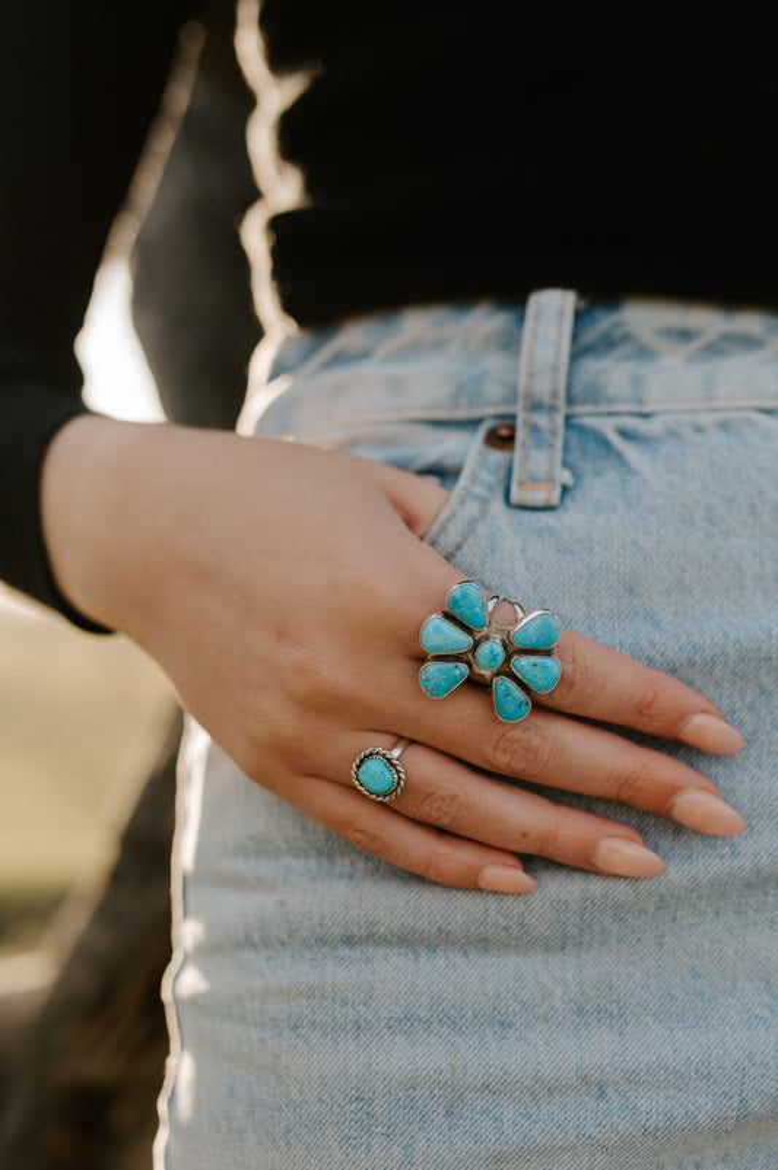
For a two-finger grasp, how wide is the belt loop, in cm?
Approx. 1.2 centimetres

Estimate the actual length of the belt loop. Give it in cm.
Approx. 5.5 centimetres

How far away from the viewer does the belt loop sit, in cm?
Approx. 29.4 centimetres

